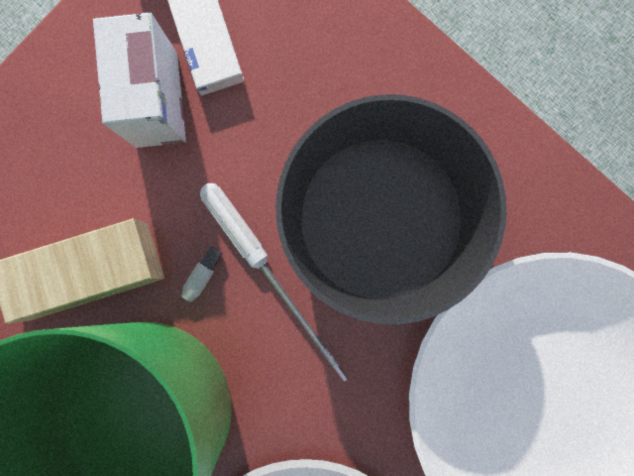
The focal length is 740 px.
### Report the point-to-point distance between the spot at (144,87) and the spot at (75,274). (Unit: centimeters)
11.2

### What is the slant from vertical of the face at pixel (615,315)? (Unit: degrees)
57

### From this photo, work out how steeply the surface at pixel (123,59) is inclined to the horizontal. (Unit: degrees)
0

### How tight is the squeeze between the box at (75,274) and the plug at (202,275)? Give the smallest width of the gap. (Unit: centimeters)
1.3

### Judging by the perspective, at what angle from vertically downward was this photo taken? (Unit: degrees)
3

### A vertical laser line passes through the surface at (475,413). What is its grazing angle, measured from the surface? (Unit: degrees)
88

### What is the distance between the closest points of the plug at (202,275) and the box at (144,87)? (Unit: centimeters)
6.6

